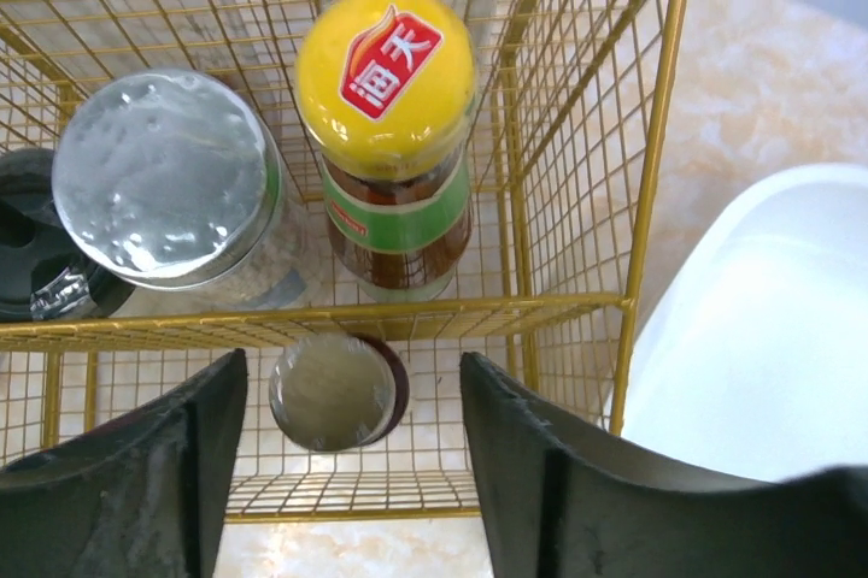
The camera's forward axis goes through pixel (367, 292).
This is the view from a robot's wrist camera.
**Question:** Assuming the axes x right, y up, z backward, what is the location of the silver-lidded jar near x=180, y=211 in mm relative to the camera?
**Answer:** (-48, 21, -133)

**Question:** Along the camera's axes (x right, y up, z backward), how many mm is the yellow-capped sauce bottle from the gripper's fingertips in x, in y, and in z? Make each value positive if it lies on that axis's positive side of the fingertips.
**Answer:** (7, 59, 60)

